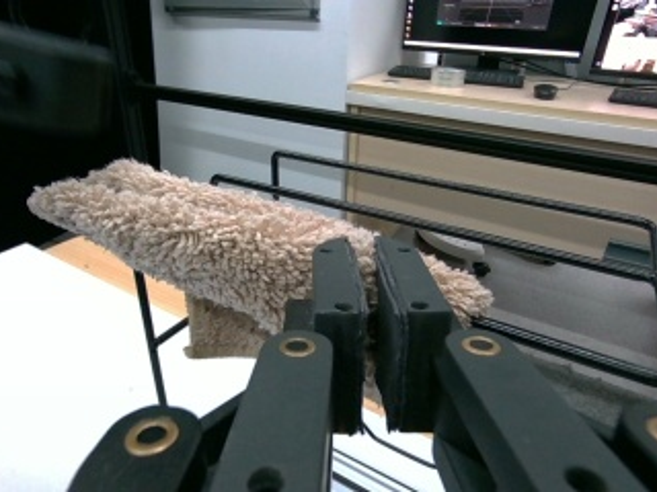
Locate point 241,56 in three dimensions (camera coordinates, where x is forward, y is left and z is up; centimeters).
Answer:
(154.8, 30.4, 66.3)

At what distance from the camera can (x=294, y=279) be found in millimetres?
98

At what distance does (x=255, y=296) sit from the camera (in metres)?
0.10

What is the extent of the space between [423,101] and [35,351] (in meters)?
1.13

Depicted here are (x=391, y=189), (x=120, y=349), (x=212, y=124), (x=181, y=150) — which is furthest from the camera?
(x=181, y=150)

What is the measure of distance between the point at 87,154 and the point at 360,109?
1.04 meters

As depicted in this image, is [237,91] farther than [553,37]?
Yes

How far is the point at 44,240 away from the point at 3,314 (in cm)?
145.7

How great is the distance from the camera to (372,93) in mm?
1358

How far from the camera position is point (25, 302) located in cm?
55.6

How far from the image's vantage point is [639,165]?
830 millimetres

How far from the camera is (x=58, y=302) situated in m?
0.56

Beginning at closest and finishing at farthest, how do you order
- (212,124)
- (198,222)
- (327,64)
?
(198,222) → (327,64) → (212,124)

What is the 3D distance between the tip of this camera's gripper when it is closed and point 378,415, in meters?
0.34

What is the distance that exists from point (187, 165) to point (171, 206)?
1923 mm

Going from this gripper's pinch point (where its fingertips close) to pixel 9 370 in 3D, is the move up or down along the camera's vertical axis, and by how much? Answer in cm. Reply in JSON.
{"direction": "down", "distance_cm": 12.2}

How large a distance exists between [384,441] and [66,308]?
419mm

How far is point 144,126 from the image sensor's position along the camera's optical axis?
1.56 metres

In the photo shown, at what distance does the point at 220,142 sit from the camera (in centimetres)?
177.0

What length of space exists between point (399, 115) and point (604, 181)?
58.5 centimetres

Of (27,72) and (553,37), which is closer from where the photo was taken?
(27,72)

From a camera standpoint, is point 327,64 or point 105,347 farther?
point 327,64

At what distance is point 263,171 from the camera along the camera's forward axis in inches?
67.51

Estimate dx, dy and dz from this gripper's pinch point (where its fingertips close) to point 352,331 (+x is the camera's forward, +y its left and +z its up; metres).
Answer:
(-0.044, 0.003, -0.007)

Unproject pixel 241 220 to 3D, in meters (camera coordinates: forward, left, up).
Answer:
(0.104, 0.020, 0.006)

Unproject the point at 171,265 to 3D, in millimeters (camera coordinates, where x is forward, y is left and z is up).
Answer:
(103, 36, -5)

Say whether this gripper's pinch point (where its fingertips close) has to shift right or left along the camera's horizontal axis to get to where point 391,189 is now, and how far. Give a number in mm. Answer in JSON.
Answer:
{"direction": "right", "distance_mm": 206}
